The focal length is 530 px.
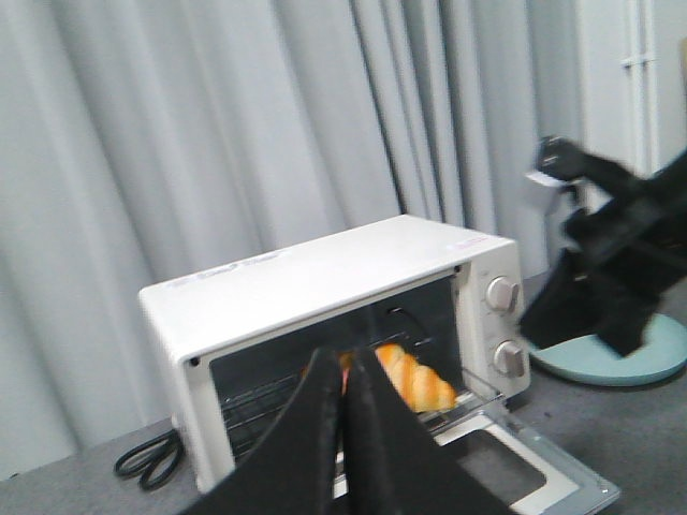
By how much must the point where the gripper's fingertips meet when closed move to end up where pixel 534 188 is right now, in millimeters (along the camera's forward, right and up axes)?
(238, 127, 65)

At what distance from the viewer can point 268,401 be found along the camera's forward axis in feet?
2.008

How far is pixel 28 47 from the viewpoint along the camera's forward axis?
57.3 cm

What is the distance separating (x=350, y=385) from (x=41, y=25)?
638 millimetres

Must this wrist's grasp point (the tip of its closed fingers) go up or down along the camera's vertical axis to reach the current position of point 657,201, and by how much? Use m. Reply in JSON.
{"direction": "up", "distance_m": 0.054}

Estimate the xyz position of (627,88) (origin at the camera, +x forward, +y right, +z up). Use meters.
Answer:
(0.975, 0.517, 0.270)

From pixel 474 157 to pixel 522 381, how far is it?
1.296ft

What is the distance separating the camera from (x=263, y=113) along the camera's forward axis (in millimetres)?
704

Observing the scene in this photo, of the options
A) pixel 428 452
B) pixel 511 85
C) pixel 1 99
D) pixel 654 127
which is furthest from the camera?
pixel 654 127

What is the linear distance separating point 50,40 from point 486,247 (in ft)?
1.703

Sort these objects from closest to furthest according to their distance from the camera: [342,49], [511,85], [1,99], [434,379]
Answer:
[434,379] < [1,99] < [342,49] < [511,85]

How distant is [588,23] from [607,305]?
760mm

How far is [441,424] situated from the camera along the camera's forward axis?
0.536 meters

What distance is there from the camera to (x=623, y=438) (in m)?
0.533

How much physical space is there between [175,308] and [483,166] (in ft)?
1.822

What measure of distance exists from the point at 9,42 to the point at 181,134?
0.652ft

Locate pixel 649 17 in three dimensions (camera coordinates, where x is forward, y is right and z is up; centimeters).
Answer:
(95.1, 54.4, 38.9)

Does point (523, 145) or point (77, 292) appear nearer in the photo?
point (77, 292)

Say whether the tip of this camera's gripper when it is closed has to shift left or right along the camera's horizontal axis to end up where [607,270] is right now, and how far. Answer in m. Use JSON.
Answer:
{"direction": "right", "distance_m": 0.167}

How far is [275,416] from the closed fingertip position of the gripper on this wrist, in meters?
0.497

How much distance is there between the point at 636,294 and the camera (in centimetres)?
33.5

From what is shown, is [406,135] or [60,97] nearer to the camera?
[60,97]

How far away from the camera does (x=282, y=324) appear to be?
43.5 cm

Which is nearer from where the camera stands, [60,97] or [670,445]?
[670,445]

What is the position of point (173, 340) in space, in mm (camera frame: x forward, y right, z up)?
(429, -138, -84)

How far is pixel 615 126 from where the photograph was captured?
3.238ft

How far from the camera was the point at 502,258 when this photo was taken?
0.534 m
